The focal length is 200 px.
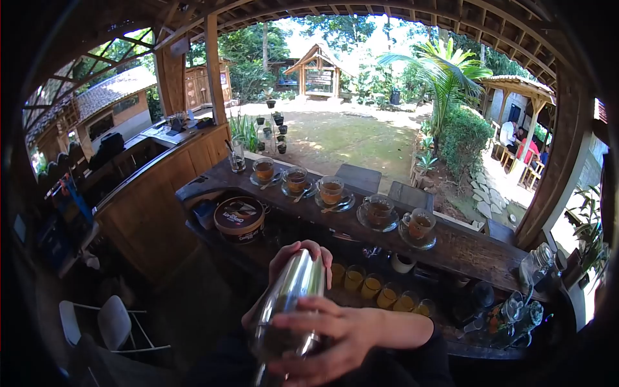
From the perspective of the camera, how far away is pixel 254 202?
76.9 cm

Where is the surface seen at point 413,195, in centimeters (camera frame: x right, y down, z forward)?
(65.8, -2.3, 117.9)

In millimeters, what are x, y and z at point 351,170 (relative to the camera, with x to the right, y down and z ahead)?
(276, -198, 1386)

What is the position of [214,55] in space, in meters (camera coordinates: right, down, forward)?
(-0.760, -1.109, 1.099)

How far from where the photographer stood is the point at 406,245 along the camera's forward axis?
531 mm

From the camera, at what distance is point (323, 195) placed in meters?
0.659

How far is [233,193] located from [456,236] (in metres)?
0.882

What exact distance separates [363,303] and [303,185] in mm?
463

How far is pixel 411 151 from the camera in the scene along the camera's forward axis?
409.1 centimetres

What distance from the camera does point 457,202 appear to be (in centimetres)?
227.2

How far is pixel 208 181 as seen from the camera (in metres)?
0.774

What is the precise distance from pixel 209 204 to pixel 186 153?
85.8 cm

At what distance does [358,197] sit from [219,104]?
54.01 inches

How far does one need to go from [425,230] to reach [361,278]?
24.4cm

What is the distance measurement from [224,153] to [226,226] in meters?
1.177

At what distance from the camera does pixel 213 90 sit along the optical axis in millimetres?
1242

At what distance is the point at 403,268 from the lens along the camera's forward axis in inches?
24.26

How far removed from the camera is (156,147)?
1.582m
